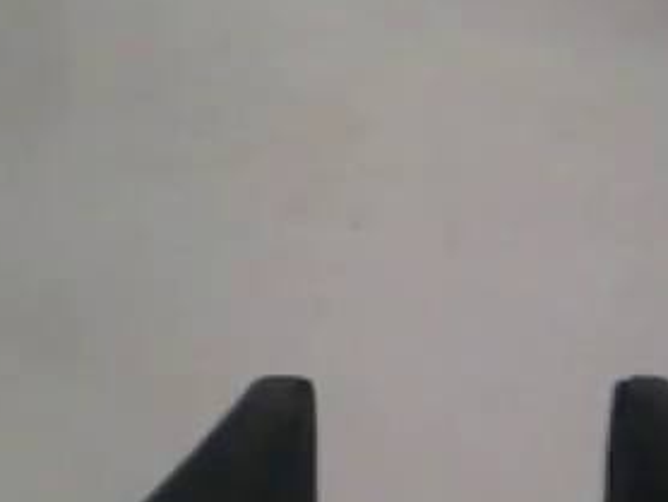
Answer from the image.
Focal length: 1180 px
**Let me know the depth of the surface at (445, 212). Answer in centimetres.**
About 21.9 cm

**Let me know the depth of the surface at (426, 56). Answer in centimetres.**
About 21.9 cm

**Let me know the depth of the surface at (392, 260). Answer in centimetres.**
About 22.3 cm

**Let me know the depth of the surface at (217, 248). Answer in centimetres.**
About 23.6 cm

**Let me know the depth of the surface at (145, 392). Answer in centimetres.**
About 24.2 cm

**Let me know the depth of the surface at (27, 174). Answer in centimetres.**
About 25.0 cm

